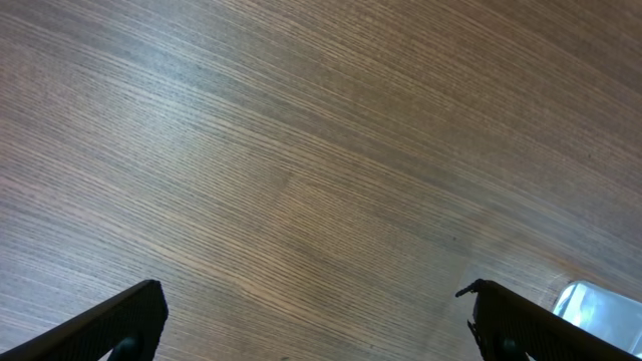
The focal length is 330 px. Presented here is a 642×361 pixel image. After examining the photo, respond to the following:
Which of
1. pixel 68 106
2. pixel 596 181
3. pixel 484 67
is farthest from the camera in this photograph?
pixel 596 181

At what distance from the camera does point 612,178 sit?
0.27 metres

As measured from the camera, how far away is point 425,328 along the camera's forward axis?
26.8cm

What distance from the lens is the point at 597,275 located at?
0.28 metres

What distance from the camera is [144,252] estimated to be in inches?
9.34

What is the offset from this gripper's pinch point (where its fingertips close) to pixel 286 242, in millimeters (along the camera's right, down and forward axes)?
(-26, 12, 153)

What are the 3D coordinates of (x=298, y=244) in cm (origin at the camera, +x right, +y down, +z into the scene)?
(-1.8, 4.8, 24.9)

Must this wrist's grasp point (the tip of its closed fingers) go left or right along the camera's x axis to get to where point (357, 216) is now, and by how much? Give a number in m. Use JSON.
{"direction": "right", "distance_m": 0.029}

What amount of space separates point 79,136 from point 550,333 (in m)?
0.28

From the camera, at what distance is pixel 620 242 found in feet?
0.91

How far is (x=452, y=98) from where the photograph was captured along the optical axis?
9.85 inches

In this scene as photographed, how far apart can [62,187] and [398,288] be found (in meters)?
0.26

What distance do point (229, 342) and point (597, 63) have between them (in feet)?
1.21

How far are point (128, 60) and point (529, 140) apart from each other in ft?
1.01

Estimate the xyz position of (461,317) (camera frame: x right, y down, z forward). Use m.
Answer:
(0.117, 0.113, 0.270)

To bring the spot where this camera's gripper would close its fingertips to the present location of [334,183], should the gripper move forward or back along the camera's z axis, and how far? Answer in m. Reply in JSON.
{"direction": "forward", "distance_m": 0.152}

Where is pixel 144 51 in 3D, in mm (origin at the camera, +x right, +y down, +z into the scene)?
(-123, -90, 224)

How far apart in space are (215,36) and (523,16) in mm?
234

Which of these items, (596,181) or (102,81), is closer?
(102,81)

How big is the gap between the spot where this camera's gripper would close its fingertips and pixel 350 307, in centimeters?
17.8

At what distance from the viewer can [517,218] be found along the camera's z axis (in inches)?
10.48

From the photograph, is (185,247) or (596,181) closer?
(185,247)

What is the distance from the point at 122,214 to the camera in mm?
233

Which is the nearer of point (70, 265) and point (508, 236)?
point (70, 265)

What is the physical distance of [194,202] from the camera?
238 millimetres

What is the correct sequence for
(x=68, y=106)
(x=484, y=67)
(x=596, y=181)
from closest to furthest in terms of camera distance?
(x=68, y=106) < (x=484, y=67) < (x=596, y=181)

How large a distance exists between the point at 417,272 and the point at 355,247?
0.06 m
